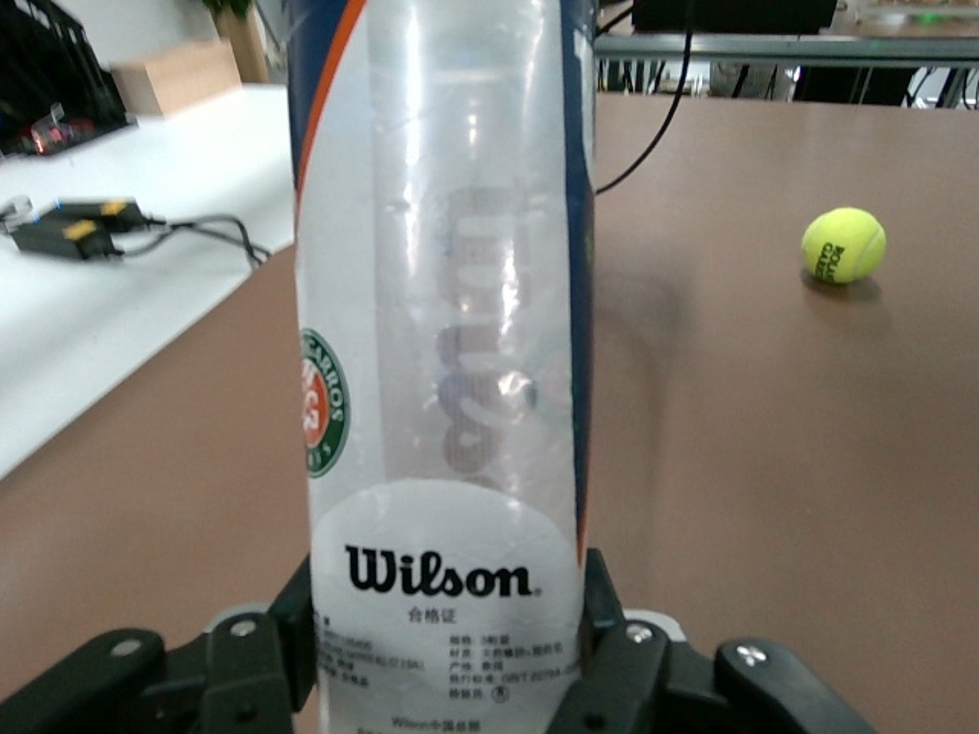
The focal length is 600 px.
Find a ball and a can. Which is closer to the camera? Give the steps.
Ball: at (843, 245), depth ≈ 52.4 cm
Can: at (444, 306), depth ≈ 10.2 cm
Depths: 10.2 < 52.4
Closer: can
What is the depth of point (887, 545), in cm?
34.1
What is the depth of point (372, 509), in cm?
10.6
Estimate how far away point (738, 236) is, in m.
0.64
